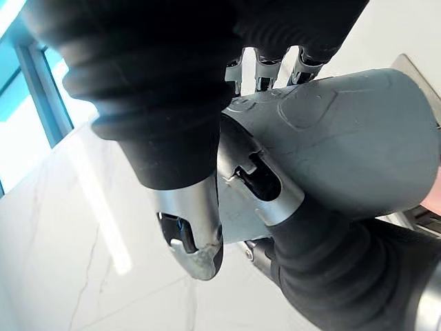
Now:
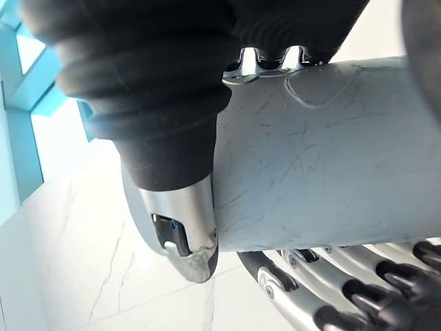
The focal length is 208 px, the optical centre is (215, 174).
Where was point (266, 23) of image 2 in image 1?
on the gripper
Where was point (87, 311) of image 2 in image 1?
[66, 321]
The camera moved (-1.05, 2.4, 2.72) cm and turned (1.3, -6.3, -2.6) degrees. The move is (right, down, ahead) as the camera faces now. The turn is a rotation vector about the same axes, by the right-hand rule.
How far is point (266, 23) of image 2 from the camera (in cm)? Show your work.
In image 1: it moves with the camera, so can't triangulate
Depth ≈ 6.0 cm
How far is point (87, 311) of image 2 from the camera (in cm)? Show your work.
In image 1: (66, 321)
Lens distortion: small
Corrected for the turn = (66, 321) rotated by (-1.3, 6.3, 2.6) degrees = (90, 311)
Shift in x = 90 − 87 = 3 px, too small to triangulate
Depth ≈ 78.7 cm
